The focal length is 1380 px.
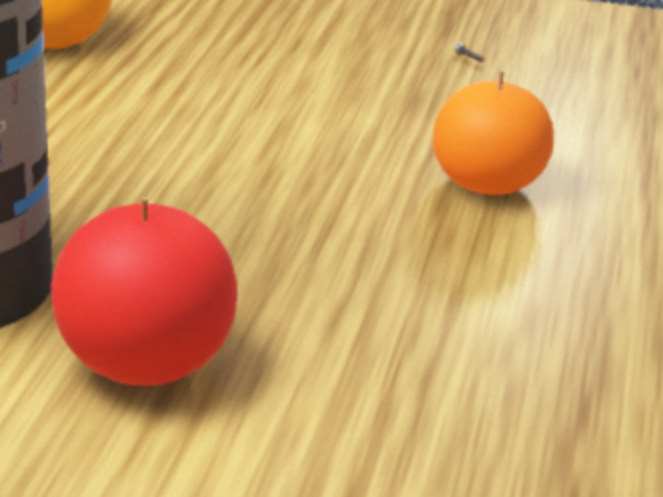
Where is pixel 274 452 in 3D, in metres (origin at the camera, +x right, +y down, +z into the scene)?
(-0.023, 0.081, 0.561)

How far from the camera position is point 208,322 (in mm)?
561

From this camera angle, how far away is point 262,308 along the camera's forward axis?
646 mm

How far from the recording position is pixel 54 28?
0.842 m

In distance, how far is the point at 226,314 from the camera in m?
0.570

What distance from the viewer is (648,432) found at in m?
0.592

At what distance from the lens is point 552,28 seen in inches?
37.36

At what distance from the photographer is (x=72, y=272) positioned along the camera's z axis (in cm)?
55.6

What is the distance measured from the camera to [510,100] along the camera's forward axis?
2.368ft

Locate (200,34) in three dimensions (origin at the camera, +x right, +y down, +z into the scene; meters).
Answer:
(-0.086, -0.142, 0.911)

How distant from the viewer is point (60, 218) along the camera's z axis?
0.701 meters
